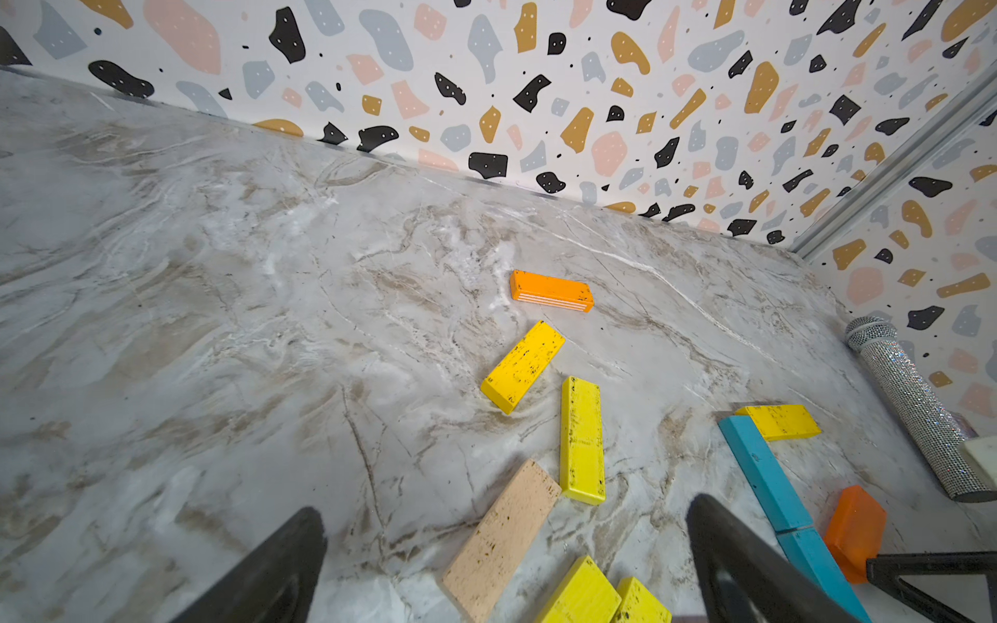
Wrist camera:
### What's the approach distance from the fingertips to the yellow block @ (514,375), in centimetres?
about 16.7 cm

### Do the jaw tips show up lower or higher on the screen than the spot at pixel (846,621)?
higher

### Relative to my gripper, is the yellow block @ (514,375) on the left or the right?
right

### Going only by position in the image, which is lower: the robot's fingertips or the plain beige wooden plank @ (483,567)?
the plain beige wooden plank @ (483,567)

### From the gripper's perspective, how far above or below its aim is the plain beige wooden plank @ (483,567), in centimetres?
down 11.3 cm

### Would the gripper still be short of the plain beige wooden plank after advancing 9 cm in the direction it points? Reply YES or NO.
NO

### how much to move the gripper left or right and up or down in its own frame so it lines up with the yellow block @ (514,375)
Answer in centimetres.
right 1.7 cm / down 7.1 cm

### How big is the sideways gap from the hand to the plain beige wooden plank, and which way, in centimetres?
left 0.5 cm

